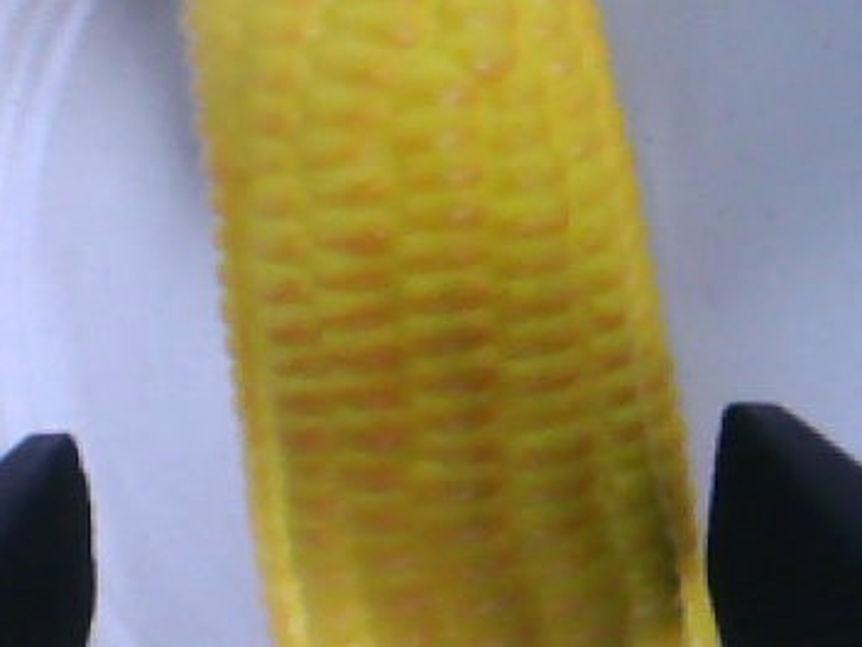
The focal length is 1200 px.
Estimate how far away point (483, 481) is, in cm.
11.2
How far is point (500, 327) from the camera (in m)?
0.111
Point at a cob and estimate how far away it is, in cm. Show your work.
Location: (424, 292)
Edge pixels: (223, 283), (644, 219)
Apparent size = sqrt((644 - 223)**2 + (283 - 219)**2) = 426 px
True size ~ 4.3 cm
Distance = focal length * true size / apparent size = 1200 * 4.3 / 426 = 12.1 cm
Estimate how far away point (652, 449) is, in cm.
12.2
